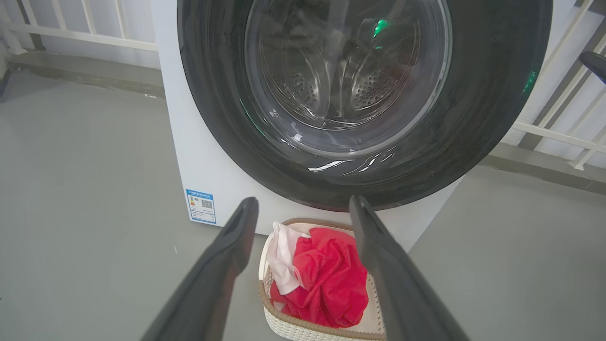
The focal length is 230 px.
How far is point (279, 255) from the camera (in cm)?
48.7
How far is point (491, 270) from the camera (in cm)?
71.5
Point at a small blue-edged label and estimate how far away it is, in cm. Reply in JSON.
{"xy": [200, 199], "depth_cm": 59.1}
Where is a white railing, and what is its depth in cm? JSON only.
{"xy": [114, 39], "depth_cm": 121.2}
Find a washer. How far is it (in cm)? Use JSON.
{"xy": [342, 97], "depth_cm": 42.6}
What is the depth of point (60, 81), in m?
1.24
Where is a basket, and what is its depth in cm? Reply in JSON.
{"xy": [293, 328], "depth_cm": 37.6}
